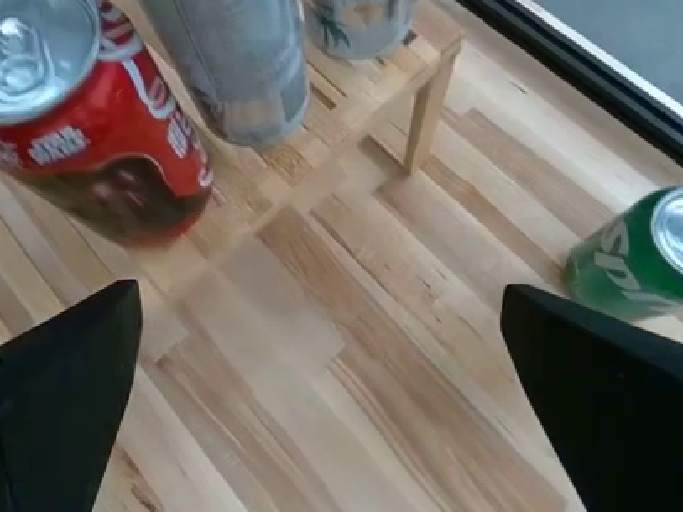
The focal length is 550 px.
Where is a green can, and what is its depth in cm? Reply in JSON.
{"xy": [677, 250], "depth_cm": 27.8}
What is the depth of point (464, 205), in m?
0.422
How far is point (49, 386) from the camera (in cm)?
7.0
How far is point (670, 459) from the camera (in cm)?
6.8
